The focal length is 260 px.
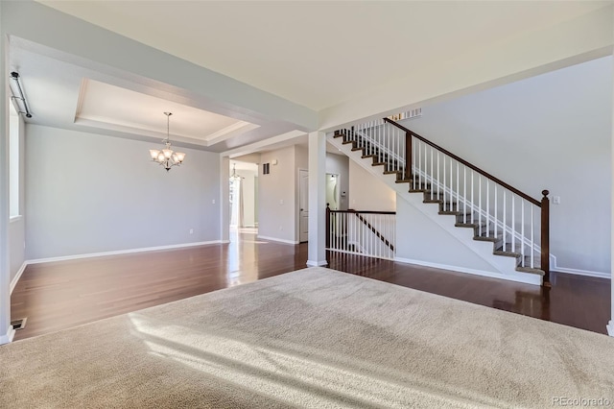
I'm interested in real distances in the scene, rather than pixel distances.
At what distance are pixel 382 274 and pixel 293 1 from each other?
12.1 feet

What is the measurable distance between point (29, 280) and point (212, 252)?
2.85m

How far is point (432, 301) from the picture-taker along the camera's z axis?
9.81 feet

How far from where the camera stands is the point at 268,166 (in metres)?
8.34

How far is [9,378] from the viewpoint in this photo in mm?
1657

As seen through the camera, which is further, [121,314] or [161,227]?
[161,227]

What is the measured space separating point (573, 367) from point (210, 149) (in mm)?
7369

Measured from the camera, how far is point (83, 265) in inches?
185

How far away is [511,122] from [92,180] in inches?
319

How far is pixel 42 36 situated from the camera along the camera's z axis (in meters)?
2.21

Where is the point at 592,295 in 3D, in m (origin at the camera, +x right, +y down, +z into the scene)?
(3.49, 1.11, 3.23)

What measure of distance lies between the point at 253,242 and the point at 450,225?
503 cm

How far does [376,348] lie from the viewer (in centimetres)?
203

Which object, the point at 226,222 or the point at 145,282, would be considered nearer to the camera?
the point at 145,282

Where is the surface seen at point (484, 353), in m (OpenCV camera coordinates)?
(1.31, 1.10, 1.95)

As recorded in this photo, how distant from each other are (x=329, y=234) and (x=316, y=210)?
1.73 metres

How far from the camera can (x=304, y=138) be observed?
6.14 m

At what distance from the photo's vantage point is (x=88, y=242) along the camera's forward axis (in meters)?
5.41

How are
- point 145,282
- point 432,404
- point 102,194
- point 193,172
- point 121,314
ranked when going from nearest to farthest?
point 432,404 < point 121,314 < point 145,282 < point 102,194 < point 193,172

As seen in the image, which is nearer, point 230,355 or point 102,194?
point 230,355

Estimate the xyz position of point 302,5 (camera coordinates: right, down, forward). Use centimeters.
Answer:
(-4, -163, 217)

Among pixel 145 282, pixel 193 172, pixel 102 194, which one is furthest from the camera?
pixel 193 172

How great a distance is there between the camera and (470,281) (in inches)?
150
